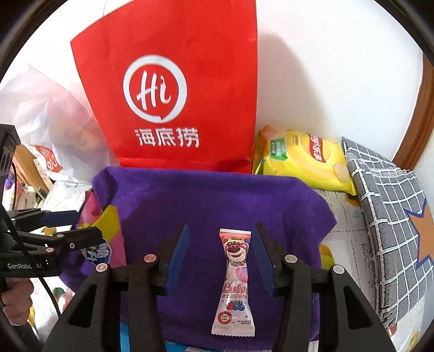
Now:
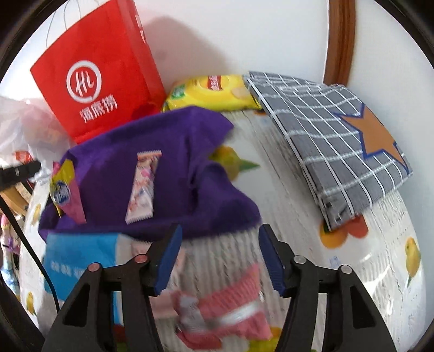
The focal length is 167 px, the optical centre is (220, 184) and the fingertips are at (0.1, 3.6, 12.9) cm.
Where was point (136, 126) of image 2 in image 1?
[217, 179]
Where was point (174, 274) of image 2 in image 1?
out of view
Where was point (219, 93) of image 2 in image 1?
[322, 166]
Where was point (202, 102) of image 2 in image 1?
[304, 174]
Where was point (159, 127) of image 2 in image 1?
[248, 191]
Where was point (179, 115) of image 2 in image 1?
[279, 185]
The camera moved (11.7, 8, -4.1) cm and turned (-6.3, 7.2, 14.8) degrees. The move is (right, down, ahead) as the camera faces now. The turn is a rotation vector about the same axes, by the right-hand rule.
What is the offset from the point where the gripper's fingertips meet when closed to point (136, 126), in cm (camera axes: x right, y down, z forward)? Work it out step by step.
Same point in image 1: (217, 179)
Lens distortion: too large to triangulate
Estimated depth ≈ 26.6 cm
Right of the camera ≈ -15.5 cm
Down from the camera ≈ -10.7 cm
Offset = (right, down, depth) − fingertips = (-15.5, -10.7, 26.6) − (0.1, 3.6, 12.9) = (-15.6, -14.3, 13.7) cm
Is that point where the fingertips would close? no
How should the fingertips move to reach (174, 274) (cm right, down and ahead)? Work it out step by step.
Same point in image 1: out of view, so can't triangulate
Estimated depth ≈ 14.0 cm
Right of the camera ≈ -4.4 cm
Down from the camera ≈ 8.7 cm
Offset = (right, down, depth) − fingertips = (-4.4, 8.7, 14.0) − (0.1, 3.6, 12.9) = (-4.5, 5.1, 1.1) cm
Is that point where the fingertips would close? no
